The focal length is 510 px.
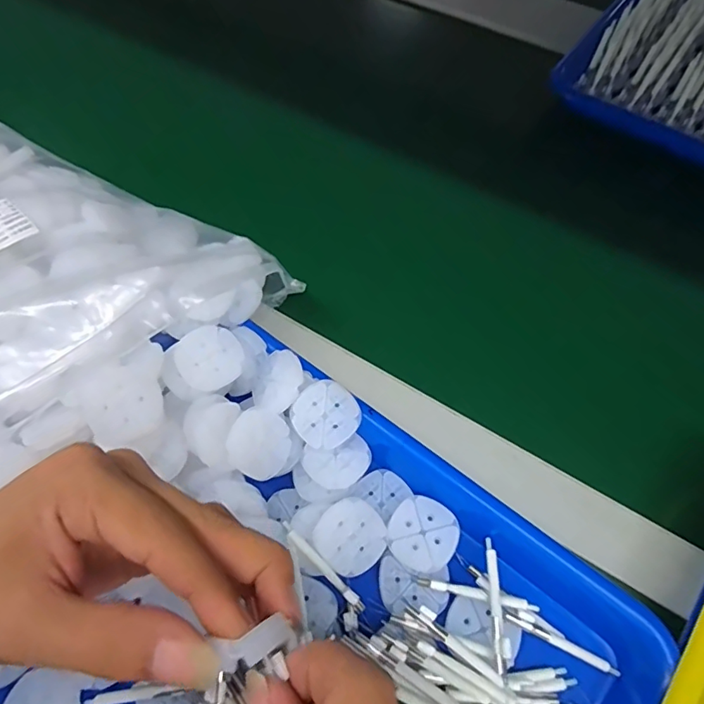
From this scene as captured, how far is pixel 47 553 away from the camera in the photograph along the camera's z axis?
16.6cm

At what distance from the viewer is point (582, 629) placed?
25.6 cm

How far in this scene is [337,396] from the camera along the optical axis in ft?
0.921

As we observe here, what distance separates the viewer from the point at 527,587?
0.259 meters

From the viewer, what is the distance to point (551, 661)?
0.249 meters

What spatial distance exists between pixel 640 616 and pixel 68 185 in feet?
1.443

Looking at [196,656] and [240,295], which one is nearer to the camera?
[196,656]

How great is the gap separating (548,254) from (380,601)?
35.4 centimetres

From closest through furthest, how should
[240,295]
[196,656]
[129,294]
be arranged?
1. [196,656]
2. [129,294]
3. [240,295]

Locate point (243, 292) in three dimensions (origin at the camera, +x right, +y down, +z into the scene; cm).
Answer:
(-6.4, -3.5, 30.0)

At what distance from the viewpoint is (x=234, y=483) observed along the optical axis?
0.273 m

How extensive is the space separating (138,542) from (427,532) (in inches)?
6.02

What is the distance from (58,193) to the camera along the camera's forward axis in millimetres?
356

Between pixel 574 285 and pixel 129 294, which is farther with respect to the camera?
pixel 574 285

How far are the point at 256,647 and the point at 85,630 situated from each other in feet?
0.178

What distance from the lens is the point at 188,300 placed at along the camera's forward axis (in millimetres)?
262

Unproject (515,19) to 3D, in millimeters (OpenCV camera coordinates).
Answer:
(201, -409, 624)

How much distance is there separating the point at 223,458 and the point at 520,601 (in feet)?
0.543

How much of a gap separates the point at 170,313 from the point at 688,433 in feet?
1.259

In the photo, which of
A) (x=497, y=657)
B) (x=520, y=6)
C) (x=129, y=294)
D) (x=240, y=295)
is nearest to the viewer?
(x=497, y=657)

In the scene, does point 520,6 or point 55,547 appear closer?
point 55,547

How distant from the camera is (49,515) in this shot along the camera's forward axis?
168mm

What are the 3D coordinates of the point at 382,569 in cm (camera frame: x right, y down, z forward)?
(1.6, 11.5, 26.7)
